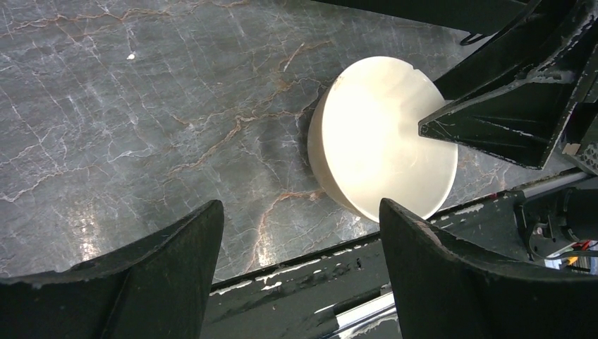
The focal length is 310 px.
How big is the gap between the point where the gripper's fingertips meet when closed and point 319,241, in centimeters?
10.2

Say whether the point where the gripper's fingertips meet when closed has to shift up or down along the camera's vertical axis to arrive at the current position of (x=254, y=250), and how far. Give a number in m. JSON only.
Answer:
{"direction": "down", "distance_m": 0.039}

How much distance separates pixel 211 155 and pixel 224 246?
64 mm

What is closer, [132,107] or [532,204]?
[132,107]

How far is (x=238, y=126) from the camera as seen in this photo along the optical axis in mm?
225

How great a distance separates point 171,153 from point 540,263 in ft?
1.364

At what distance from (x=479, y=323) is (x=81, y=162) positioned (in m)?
0.211

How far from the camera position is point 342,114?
25.2cm

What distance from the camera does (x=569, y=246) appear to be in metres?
0.384

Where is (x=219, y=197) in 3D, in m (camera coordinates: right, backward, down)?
(-0.059, -0.214, 0.019)

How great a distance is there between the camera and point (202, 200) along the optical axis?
0.209 m

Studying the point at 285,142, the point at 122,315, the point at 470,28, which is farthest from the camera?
the point at 470,28

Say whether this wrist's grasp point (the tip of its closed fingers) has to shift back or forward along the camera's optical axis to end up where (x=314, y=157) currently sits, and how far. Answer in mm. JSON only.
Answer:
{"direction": "forward", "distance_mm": 54}

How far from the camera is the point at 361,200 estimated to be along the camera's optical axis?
9.65 inches

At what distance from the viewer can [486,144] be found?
0.678 ft

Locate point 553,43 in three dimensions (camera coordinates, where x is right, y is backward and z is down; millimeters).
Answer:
(124, -149, -63)

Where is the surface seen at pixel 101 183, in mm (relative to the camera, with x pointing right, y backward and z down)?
(-124, -185, 8)

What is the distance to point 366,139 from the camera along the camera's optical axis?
0.852 feet

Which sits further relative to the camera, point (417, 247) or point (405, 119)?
point (405, 119)

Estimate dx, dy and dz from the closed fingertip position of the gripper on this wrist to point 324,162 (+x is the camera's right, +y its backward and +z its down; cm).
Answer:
(1.4, -3.7, -2.3)

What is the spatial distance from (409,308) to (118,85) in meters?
0.207

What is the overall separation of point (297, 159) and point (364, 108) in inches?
2.82

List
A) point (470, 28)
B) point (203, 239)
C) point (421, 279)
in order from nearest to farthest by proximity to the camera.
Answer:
point (421, 279) < point (203, 239) < point (470, 28)

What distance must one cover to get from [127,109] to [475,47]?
0.370 metres

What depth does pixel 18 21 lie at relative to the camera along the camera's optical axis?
176mm

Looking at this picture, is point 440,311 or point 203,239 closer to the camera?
point 440,311

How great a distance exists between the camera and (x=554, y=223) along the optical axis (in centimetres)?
36.5
